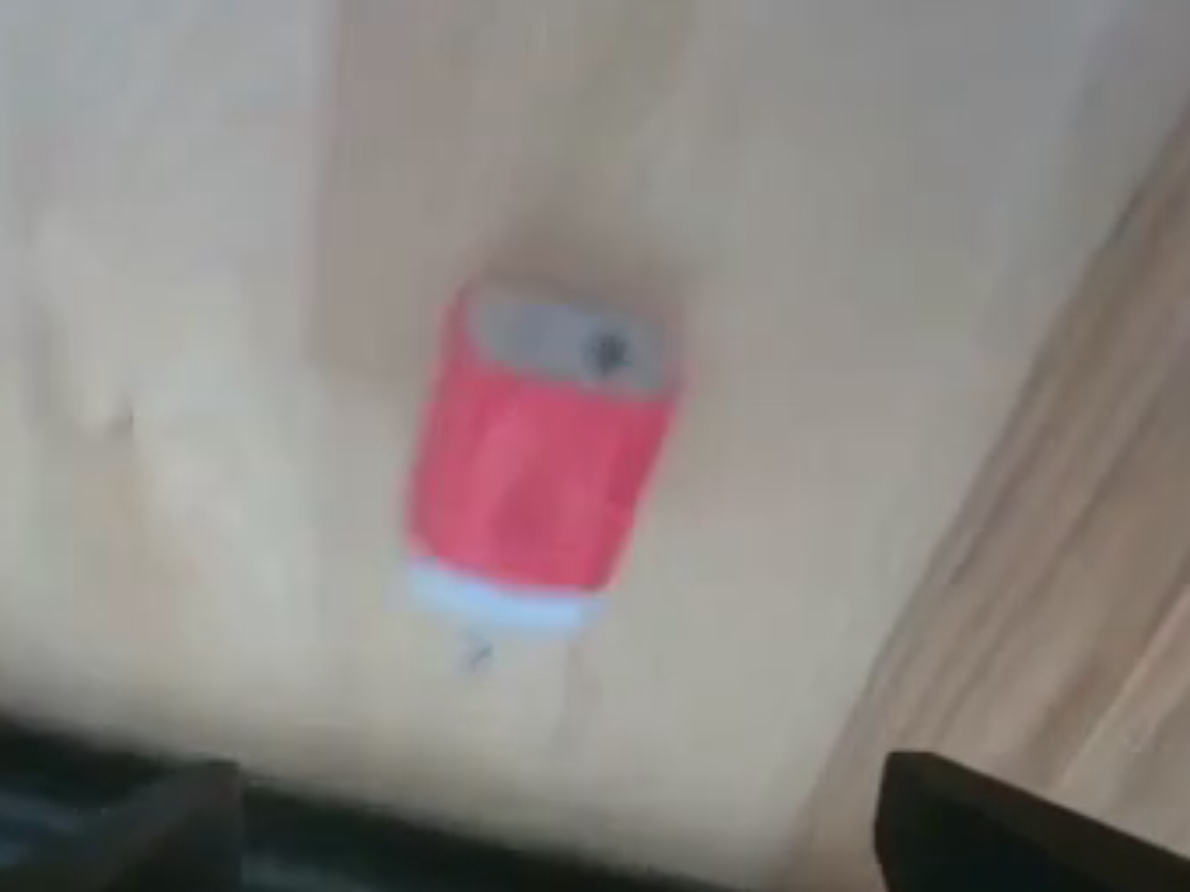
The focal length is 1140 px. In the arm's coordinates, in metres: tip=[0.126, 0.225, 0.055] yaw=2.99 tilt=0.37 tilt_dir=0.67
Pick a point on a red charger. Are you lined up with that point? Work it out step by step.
Red charger: pixel (554, 386)
Going straight down, the gripper lands at: (663, 477)
Offset right in the image ≈ -0.012 m
Offset up in the image ≈ 0.024 m
Image right, in the arm's axes = (cos(yaw), sin(yaw)) = (cos(2.99), sin(2.99)) = (-0.989, 0.151)
Image up, in the arm's axes = (-sin(yaw), cos(yaw)) = (-0.151, -0.989)
Move = offset right × image right + offset up × image up = -0.012 × (-0.989, 0.151) + 0.024 × (-0.151, -0.989) = (0.008, -0.026) m
Goal = tip + move = (0.126, 0.225) + (0.008, -0.026) = (0.134, 0.199) m
Length of the move = √(0.008² + (-0.026)²) = 0.027 m
Lined up (within 0.02 m)? 0.027 ≥ 0.02, so no
